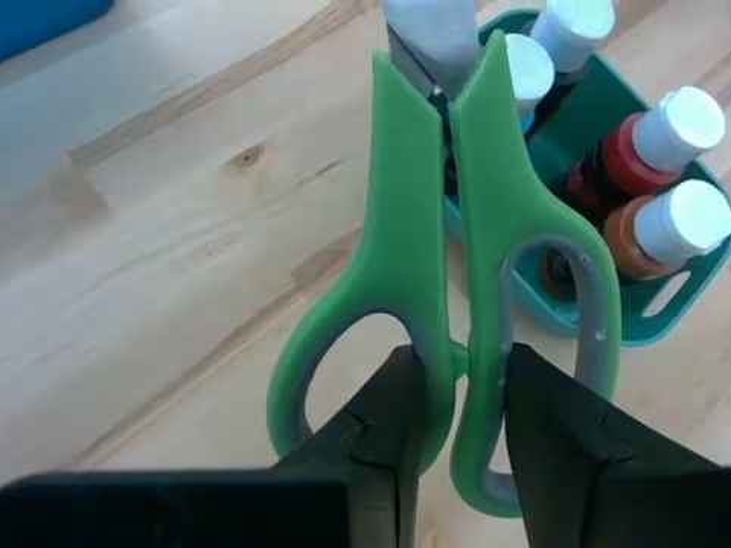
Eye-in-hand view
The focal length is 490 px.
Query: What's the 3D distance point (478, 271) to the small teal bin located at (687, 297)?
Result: 6.4 inches
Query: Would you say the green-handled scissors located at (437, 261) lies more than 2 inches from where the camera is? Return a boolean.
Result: true
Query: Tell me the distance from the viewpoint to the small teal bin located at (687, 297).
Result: 8.0 inches
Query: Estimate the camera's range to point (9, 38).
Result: 9.7 inches
